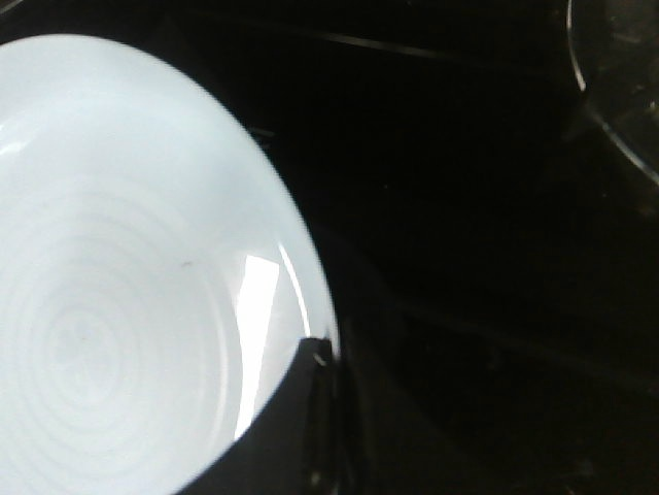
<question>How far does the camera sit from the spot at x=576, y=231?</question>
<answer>It's about 187 mm away.</answer>
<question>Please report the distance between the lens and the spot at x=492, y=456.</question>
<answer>The spot at x=492, y=456 sits about 177 mm away.</answer>
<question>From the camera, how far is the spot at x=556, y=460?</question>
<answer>The depth is 172 mm.</answer>
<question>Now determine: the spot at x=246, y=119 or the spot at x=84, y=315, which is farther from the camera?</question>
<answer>The spot at x=246, y=119 is further away.</answer>
